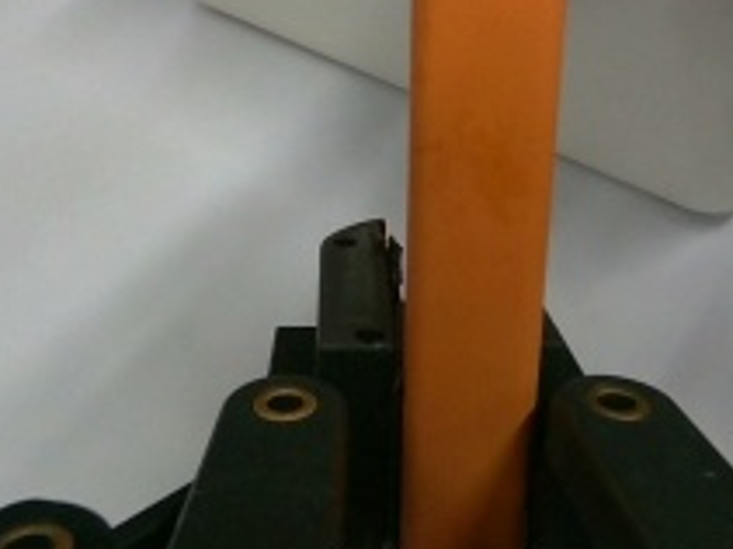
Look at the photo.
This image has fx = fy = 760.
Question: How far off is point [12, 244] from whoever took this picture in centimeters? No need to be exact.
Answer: Point [12, 244] sits about 27 cm away.

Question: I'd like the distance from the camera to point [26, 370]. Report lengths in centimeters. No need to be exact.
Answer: It's 24 cm away.

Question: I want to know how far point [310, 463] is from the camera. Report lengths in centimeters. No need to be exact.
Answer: It's about 7 cm away.

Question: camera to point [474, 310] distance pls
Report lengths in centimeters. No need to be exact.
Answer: 8 cm from the camera.

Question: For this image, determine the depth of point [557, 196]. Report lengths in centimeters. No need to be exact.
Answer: The depth is 28 cm.

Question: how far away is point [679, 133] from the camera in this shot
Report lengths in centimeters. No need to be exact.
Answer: Point [679, 133] sits about 25 cm away.

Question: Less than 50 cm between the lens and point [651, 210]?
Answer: Yes.

